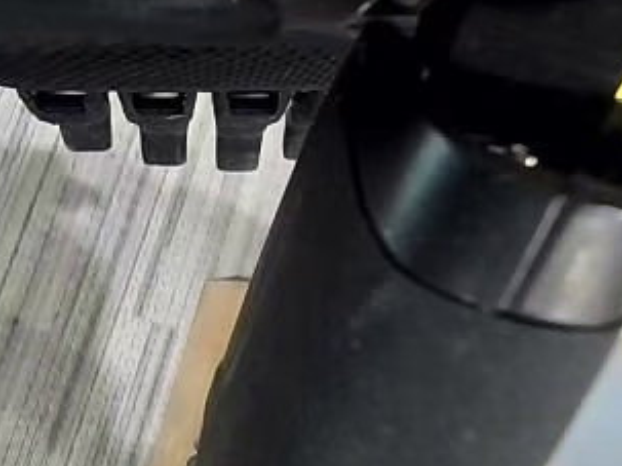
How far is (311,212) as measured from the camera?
7.1cm

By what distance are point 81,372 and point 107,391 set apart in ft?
0.108

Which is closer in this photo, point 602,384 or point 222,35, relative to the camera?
point 222,35

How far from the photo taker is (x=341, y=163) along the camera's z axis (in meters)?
0.067

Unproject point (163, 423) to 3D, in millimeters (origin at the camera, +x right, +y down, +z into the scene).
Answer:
(-146, 189, 613)

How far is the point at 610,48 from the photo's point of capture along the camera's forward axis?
0.064 meters

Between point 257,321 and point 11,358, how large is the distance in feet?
1.757

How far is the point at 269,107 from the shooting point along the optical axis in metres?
0.159

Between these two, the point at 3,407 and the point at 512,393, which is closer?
the point at 512,393

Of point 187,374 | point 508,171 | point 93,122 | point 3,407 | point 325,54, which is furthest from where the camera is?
point 187,374

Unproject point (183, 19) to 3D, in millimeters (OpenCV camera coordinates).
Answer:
(-14, -23, 65)

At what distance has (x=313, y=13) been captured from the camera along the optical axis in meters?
0.065

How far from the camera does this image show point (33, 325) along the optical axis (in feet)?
1.791

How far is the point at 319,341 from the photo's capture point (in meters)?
0.072

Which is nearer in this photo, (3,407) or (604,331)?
(604,331)

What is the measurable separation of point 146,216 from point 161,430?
21.1cm

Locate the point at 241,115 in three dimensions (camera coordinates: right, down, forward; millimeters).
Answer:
(-19, -31, 165)

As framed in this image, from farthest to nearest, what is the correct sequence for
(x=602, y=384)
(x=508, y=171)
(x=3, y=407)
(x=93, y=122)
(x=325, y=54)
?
1. (x=3, y=407)
2. (x=602, y=384)
3. (x=93, y=122)
4. (x=325, y=54)
5. (x=508, y=171)

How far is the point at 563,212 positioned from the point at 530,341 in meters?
0.015

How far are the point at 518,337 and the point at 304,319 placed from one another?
0.072ft

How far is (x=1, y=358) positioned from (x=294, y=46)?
54.5 cm

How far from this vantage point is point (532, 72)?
6.4 cm

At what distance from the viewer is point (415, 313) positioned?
0.068m
